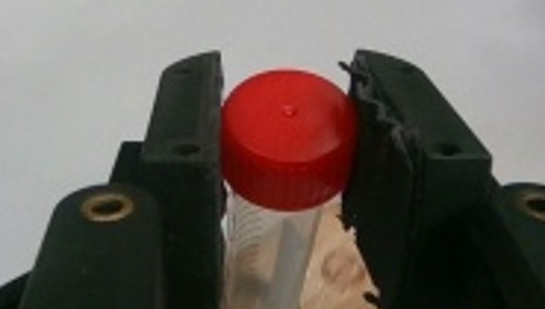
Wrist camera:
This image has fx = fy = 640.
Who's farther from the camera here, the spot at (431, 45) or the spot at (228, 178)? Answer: The spot at (431, 45).
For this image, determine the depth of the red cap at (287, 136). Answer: 0.088 meters.
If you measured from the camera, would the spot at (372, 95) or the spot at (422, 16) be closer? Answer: The spot at (372, 95).
